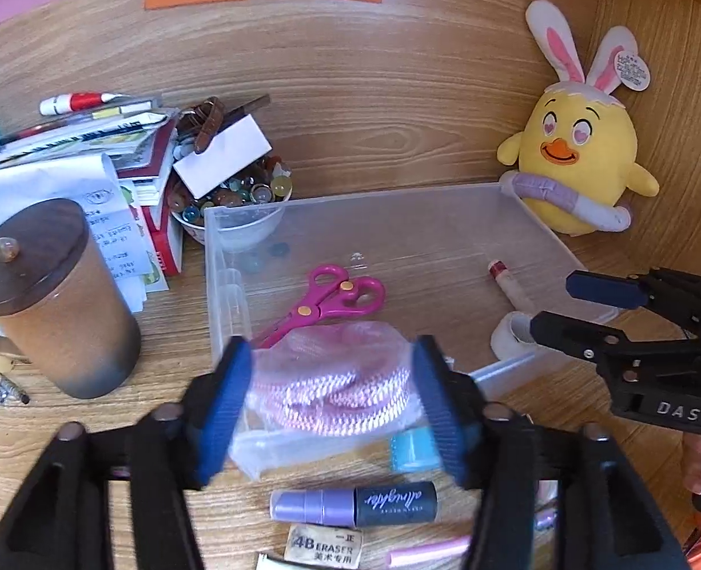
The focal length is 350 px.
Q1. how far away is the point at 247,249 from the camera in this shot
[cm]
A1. 26.8 cm

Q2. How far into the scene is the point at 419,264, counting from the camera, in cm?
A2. 31.4 cm

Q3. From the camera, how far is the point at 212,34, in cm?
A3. 22.2 cm

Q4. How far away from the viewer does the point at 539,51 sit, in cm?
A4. 31.4 cm

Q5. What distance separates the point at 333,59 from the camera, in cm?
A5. 27.4 cm

